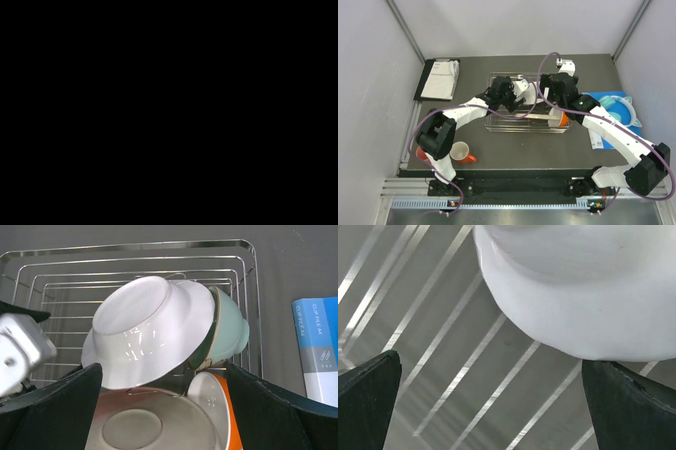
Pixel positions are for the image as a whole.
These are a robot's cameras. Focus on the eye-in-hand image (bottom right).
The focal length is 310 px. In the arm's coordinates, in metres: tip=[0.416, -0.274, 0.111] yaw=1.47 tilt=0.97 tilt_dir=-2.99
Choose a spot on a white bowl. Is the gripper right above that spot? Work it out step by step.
White bowl: at (611, 245)
Where the gripper would land: (532, 349)
Offset right in the picture: about 0.055 m
Offset up in the picture: about 0.039 m
Picture right, in the arm's axes = (cos(yaw), sin(yaw)) = (cos(1.47), sin(1.47)) = (0.101, 0.995)
Picture up, in the arm's axes = (-sin(yaw), cos(yaw)) = (-0.995, 0.101)
Move = offset right * picture right + offset up * picture up = 0.055 * (0.101, 0.995) + 0.039 * (-0.995, 0.101) = (-0.033, 0.059) m
Target = tip + move = (0.416, -0.274) + (-0.033, 0.059) = (0.383, -0.215) m
Length of the move = sqrt((-0.033)^2 + 0.059^2) = 0.068 m
Lined up (within 0.02 m)? 0.068 >= 0.02, so no
